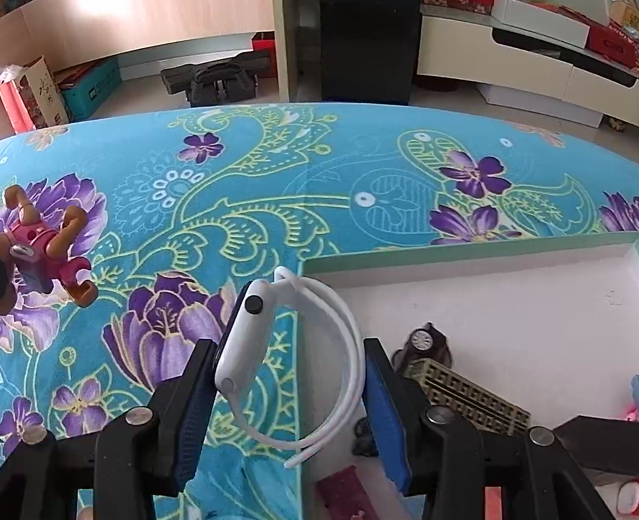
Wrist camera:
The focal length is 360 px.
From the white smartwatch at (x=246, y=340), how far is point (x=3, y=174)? My estimate is 45.2cm.
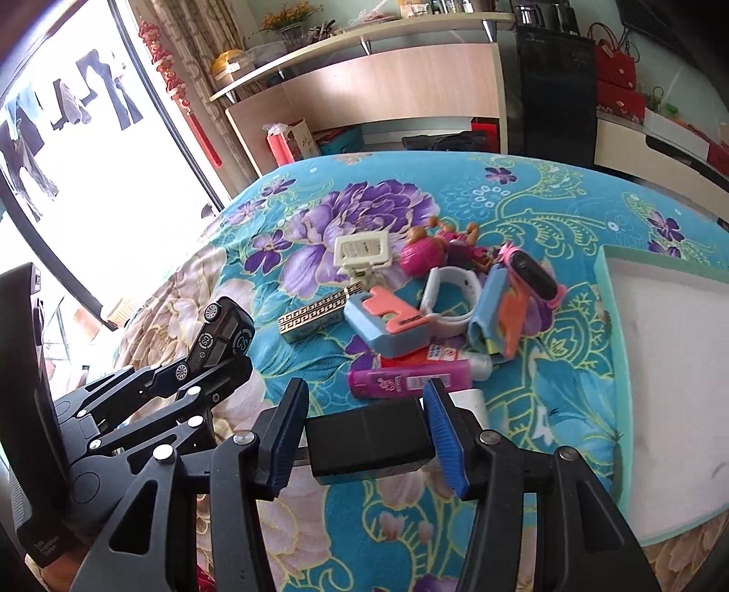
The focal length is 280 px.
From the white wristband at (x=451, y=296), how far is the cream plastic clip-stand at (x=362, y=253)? My estimate is 8.7cm.
